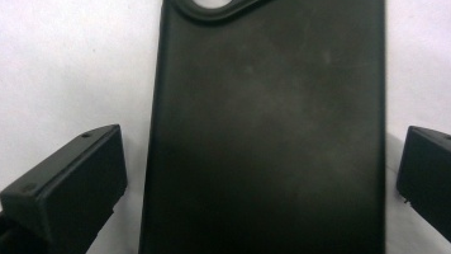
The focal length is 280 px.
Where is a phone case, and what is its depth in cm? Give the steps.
Location: (265, 126)
Opposite edges: (152, 120), (384, 120)
Span in pixels = 384 - 152 = 232 px
Physical span ≈ 7.7 cm
Depth = focal length × physical span / span in pixels = 280 × 7.7 / 232 = 9.3 cm
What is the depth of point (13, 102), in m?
0.10
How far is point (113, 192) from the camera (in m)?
0.07
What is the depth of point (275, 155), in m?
0.09
